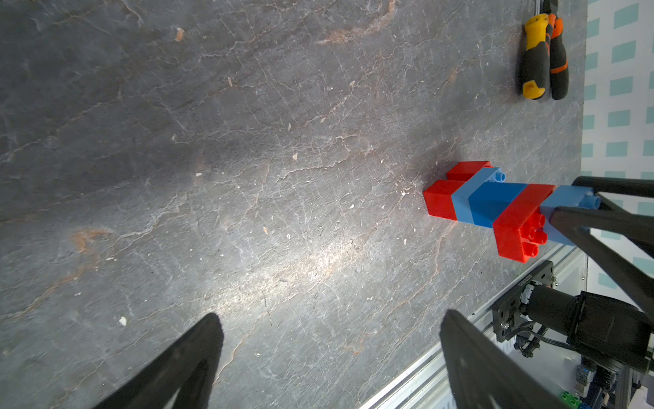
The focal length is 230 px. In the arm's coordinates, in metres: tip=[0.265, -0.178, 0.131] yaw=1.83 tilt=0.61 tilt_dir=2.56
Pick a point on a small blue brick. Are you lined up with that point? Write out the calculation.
Small blue brick: at (573, 196)
Spot straight below the gripper: (265, 250)
Gap right in the picture ≈ 0.204 m
Gap up in the picture ≈ 0.045 m
Picture right, in the arm's axes = (cos(yaw), sin(yaw)) = (cos(1.83), sin(1.83)) = (-0.256, 0.967)
Picture up, in the arm's axes = (-sin(yaw), cos(yaw)) = (-0.967, -0.256)
Move = gap right * picture right + gap up * picture up = 0.204 * (-0.256, 0.967) + 0.045 * (-0.967, -0.256) = (-0.096, 0.186) m
New position = tip + move = (0.265, -0.178) + (-0.096, 0.186) = (0.169, 0.008) m
Distance to move = sqrt((-0.096)^2 + 0.186^2) = 0.209 m
Lined up (within 0.02 m)? 0.209 >= 0.02, so no
